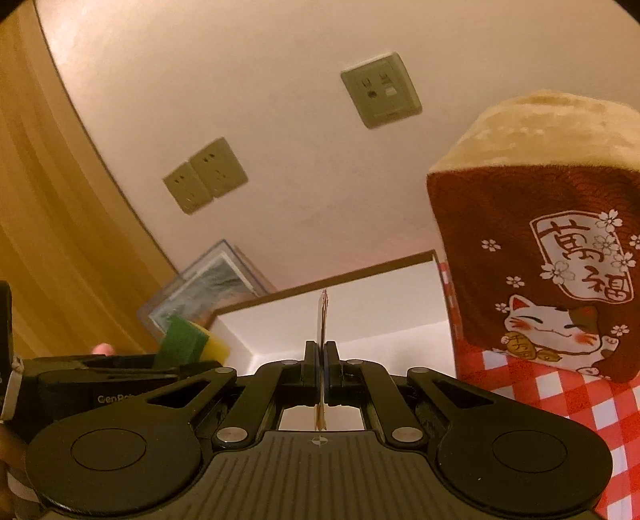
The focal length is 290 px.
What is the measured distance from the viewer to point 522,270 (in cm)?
20.6

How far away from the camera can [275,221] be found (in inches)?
20.19

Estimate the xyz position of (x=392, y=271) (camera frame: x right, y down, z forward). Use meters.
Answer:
(0.083, -0.006, 0.337)

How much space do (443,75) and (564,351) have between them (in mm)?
356

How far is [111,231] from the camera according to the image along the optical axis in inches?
20.00

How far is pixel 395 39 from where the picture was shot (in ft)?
0.940

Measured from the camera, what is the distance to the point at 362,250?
1.666 ft

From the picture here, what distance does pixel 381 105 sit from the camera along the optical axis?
0.348 m

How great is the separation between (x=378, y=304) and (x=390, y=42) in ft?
1.145

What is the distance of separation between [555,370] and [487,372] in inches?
3.21

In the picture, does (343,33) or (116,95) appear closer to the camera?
(343,33)

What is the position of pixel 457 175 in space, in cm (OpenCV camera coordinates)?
(10.3, -7.6, 19.8)

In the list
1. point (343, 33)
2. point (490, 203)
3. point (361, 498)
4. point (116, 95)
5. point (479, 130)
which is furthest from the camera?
point (116, 95)

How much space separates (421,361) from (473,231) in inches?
7.30

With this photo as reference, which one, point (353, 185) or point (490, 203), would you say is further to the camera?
point (353, 185)

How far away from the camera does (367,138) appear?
386 mm

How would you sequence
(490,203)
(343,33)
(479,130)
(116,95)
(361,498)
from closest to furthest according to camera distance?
(361,498) → (490,203) → (479,130) → (343,33) → (116,95)

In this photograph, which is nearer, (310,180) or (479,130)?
(479,130)

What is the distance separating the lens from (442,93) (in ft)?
1.040

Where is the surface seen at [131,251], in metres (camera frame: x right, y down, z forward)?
(-0.402, -0.055, 0.549)

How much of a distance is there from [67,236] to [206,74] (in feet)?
1.274

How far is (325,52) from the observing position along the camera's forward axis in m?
0.319

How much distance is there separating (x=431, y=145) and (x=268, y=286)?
0.410 m
